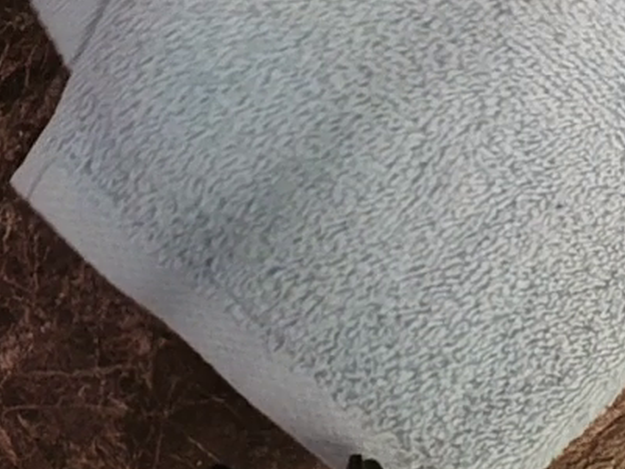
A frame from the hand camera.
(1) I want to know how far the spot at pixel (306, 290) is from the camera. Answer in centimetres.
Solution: 10.5 cm
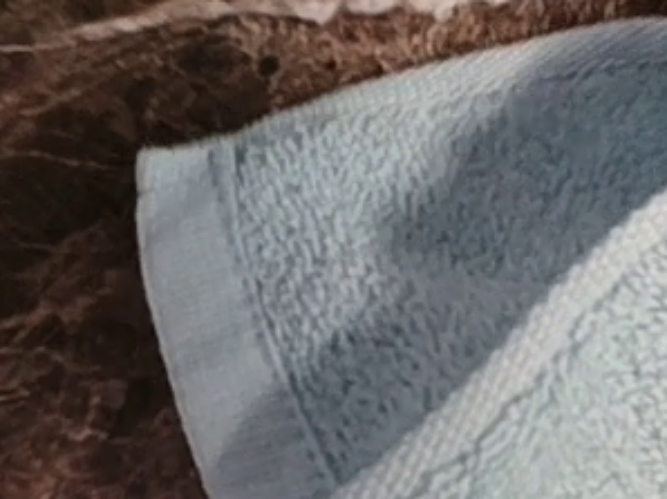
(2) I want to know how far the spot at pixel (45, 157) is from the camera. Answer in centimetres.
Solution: 11.8 cm
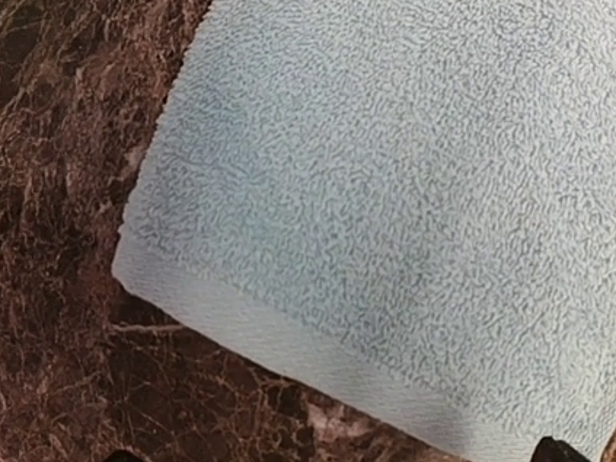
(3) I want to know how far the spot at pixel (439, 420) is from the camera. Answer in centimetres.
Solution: 13.4 cm
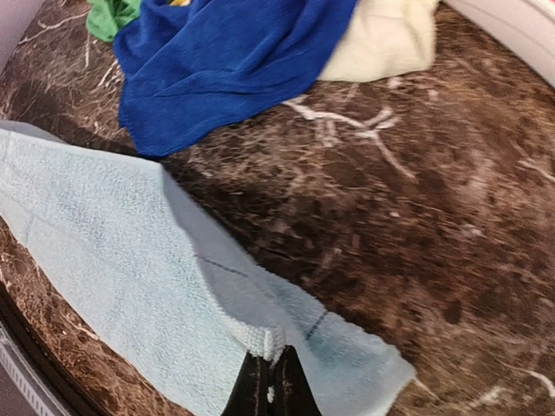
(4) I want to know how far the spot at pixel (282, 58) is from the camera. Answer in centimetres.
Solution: 19.3 cm
